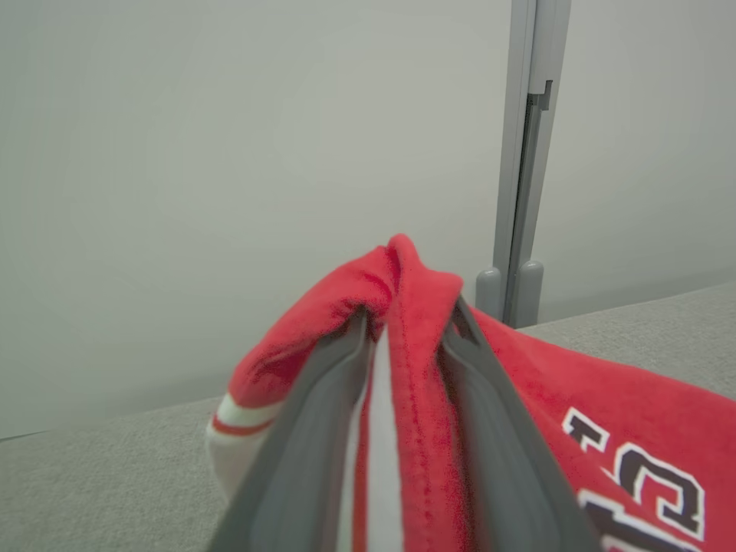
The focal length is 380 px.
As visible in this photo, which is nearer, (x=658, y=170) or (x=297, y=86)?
(x=297, y=86)

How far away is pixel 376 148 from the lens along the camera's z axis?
0.432 meters

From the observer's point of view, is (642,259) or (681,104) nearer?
(681,104)

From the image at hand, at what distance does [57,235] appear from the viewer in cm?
46.9

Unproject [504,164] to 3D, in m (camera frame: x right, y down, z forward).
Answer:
(0.172, -0.140, 0.450)

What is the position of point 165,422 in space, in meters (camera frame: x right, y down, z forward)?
(-0.138, 0.101, 0.276)

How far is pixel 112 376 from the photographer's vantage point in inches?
23.39

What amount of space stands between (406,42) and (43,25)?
0.337m

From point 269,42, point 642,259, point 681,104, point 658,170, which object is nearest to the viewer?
point 269,42

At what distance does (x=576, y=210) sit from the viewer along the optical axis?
0.491 m

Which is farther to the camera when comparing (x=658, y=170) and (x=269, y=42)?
(x=658, y=170)

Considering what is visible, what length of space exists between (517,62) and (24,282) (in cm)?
64.4

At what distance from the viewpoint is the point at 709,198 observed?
1.596 feet

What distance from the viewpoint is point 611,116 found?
42.1 centimetres

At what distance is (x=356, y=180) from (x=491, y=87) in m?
0.187

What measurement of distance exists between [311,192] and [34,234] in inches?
12.68

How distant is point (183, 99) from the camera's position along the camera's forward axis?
396mm

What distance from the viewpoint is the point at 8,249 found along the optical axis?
47.5cm

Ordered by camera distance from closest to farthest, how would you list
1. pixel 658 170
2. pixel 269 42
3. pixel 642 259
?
1. pixel 269 42
2. pixel 658 170
3. pixel 642 259

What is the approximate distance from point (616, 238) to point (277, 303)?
50.3cm

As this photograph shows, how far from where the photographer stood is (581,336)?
28.8 centimetres

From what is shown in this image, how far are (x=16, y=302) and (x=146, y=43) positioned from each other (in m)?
0.377

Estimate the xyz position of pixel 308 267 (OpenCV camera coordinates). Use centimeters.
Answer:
(-7.6, -1.0, 51.2)
